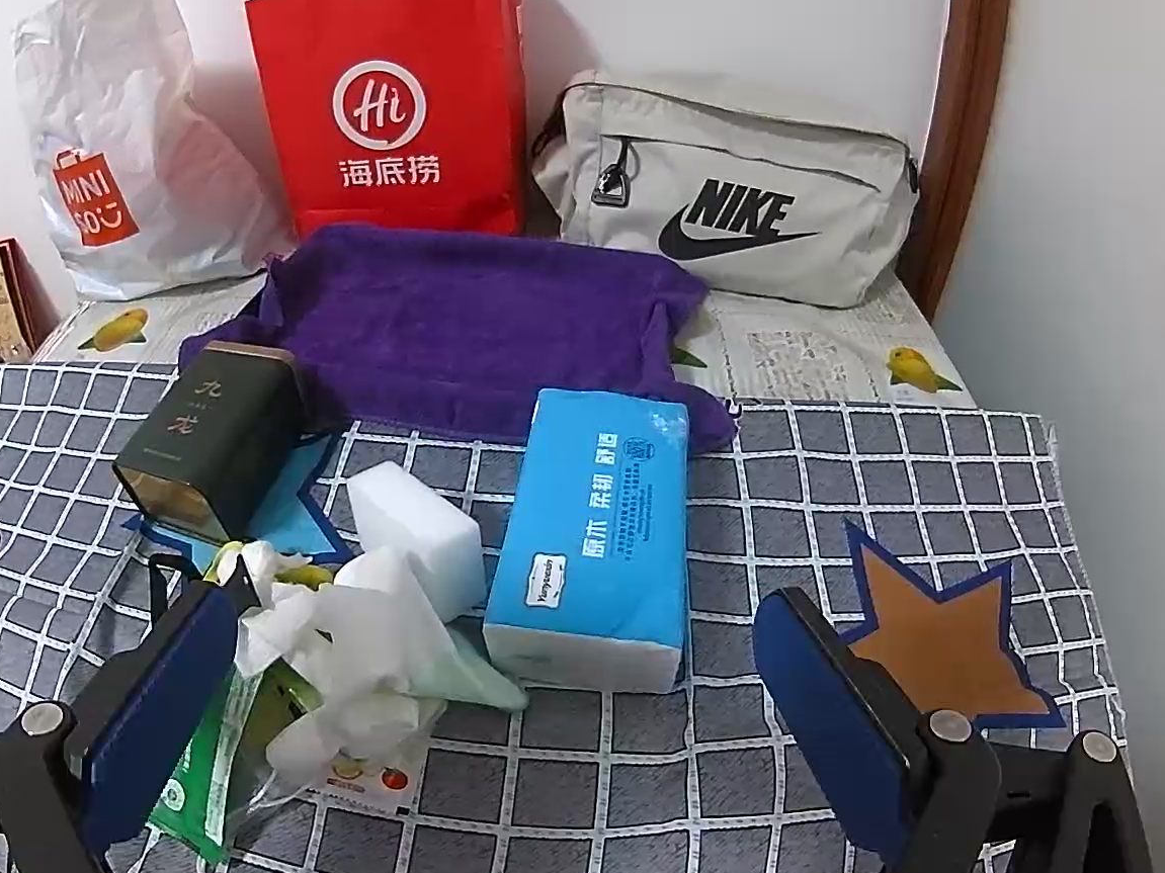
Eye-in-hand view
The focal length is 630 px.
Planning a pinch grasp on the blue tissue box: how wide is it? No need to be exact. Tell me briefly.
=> 8 cm or so.
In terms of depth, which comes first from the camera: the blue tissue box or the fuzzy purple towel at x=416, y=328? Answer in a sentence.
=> The blue tissue box is closer.
